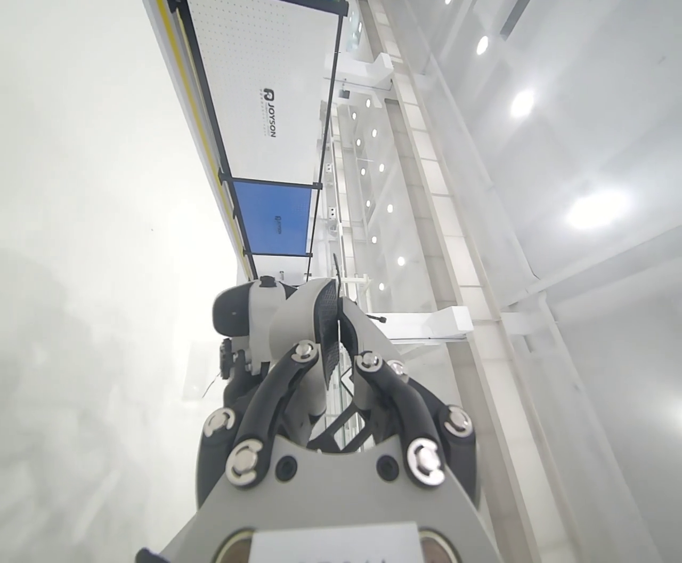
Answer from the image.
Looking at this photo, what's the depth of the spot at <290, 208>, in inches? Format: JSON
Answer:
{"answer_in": 102.0}
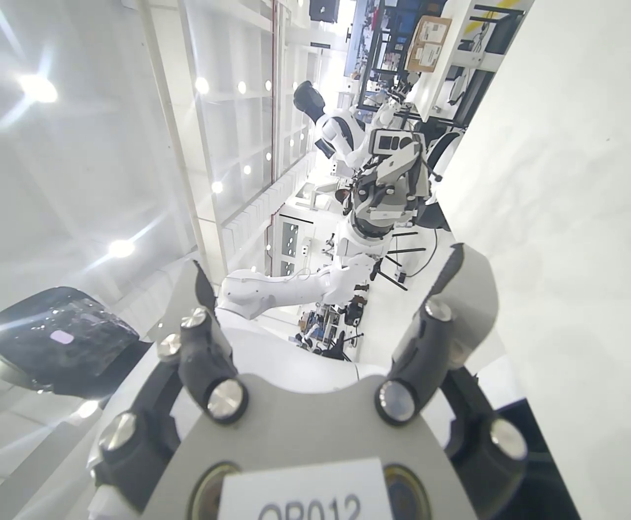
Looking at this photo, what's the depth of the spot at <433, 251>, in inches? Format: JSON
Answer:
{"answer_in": 83.2}
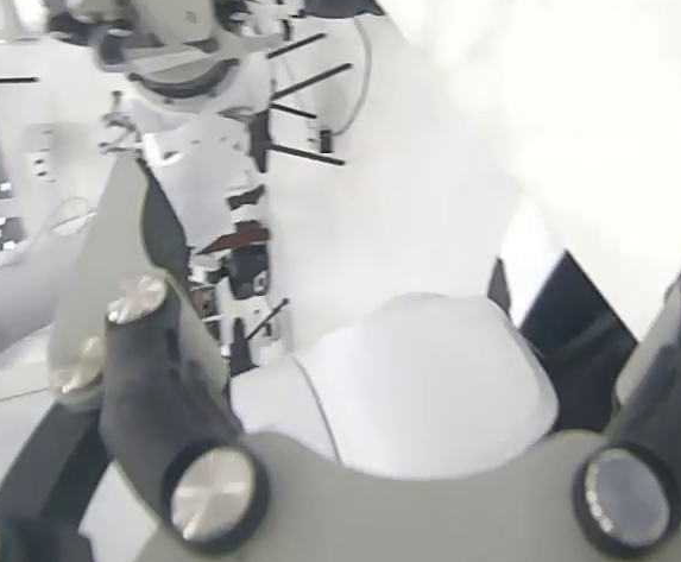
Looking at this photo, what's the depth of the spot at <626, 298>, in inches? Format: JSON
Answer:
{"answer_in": 10.0}
